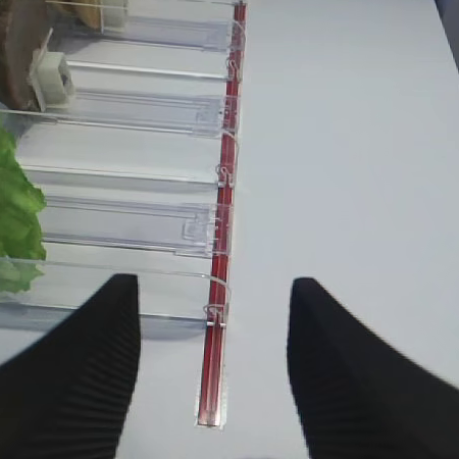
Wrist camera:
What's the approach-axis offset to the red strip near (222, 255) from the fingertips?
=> 18.7 cm.
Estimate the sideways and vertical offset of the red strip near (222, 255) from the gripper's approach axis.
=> 0.3 cm right, then 8.7 cm down.
